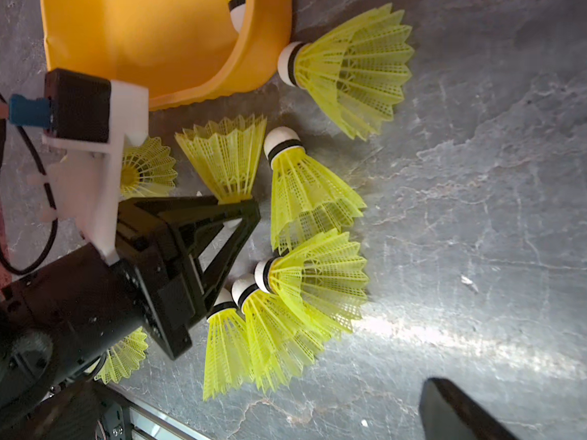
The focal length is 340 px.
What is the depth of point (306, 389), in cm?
27.7
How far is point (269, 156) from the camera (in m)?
0.237
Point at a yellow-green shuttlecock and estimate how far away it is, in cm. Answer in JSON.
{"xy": [352, 72], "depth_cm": 21.7}
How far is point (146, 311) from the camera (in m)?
0.189
